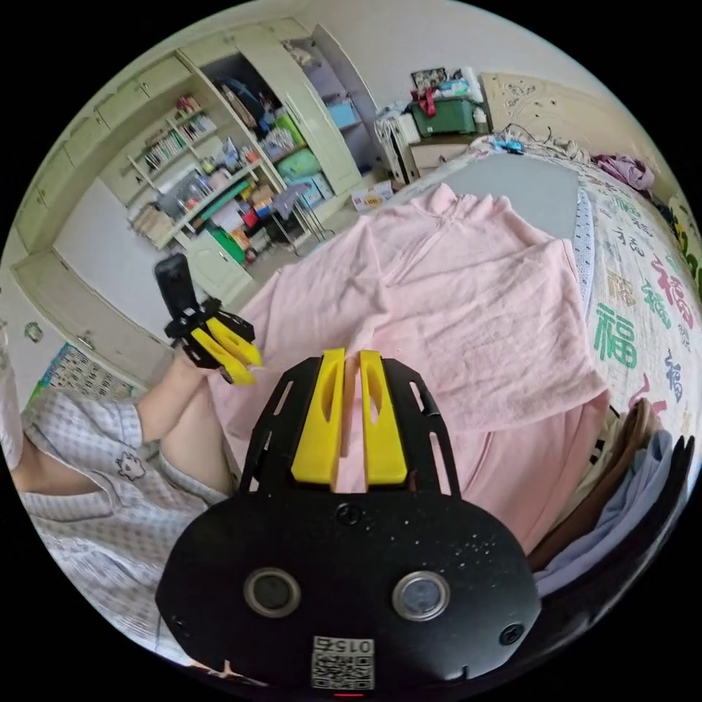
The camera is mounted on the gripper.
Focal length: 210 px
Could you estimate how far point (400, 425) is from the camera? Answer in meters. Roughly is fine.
0.08 m
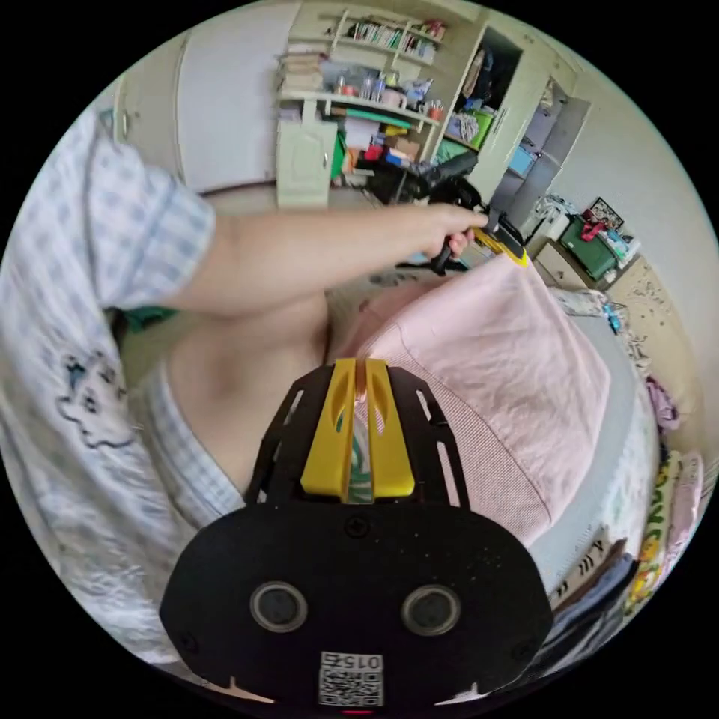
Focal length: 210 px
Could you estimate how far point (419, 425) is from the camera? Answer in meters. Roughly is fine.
0.08 m
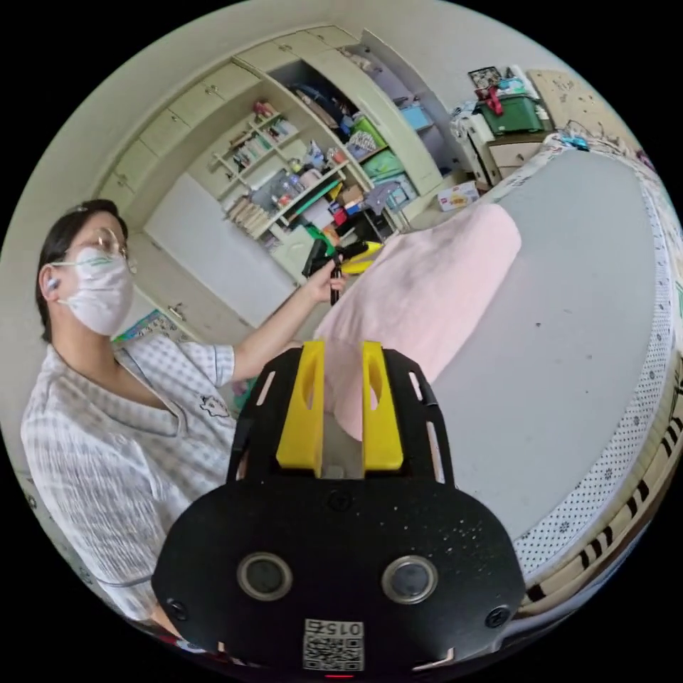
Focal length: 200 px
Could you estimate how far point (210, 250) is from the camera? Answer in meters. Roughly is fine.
2.05 m
